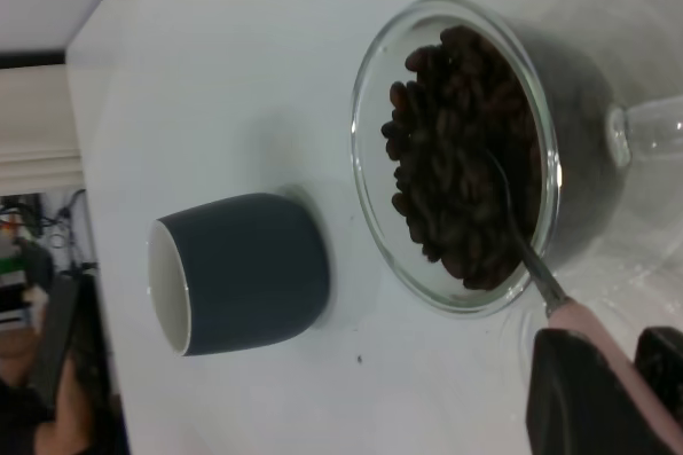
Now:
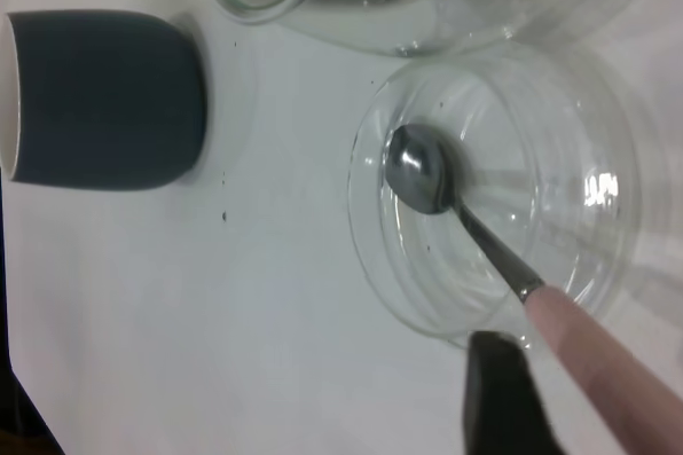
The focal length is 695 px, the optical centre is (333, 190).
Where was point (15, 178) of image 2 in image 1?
[187, 353]
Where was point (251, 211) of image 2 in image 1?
[387, 357]
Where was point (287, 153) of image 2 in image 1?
[416, 312]
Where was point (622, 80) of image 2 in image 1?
out of view
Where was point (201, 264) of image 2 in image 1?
[340, 398]
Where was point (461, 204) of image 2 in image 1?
hidden
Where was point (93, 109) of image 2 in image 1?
[245, 292]
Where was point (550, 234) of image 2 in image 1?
hidden
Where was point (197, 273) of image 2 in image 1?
[338, 405]
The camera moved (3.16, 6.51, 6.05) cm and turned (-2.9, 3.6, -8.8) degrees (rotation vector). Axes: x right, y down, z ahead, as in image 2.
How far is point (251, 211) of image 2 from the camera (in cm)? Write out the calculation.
Match in image 1: (387, 357)
Lens distortion: small
With the camera's turn undone = (387, 357) rotated by (2.9, -3.6, 8.8) degrees = (320, 323)
Disparity in y = 323 - 211 = 112 px
Pixels from centre = 323 - 190 = 133 px
Depth = (focal length * move down - pixels from centre * move ahead) / disparity = (695 * 6.51 - 133 * 6.05) / 112 = (4524.45 - 804.65) / 112 = 3719.8 / 112 = 33.2 cm
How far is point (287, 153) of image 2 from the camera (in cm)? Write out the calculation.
Match in image 1: (416, 312)
Lens distortion: small
With the camera's turn undone = (416, 312) rotated by (2.9, -3.6, 8.8) degrees = (355, 283)
Disparity in y = 283 - 153 = 130 px
Pixels from centre = 283 - 190 = 93 px
Depth = (focal length * move down - pixels from centre * move ahead) / disparity = (695 * 6.51 - 93 * 6.05) / 130 = (4524.45 - 562.65) / 130 = 3961.8 / 130 = 30.5 cm
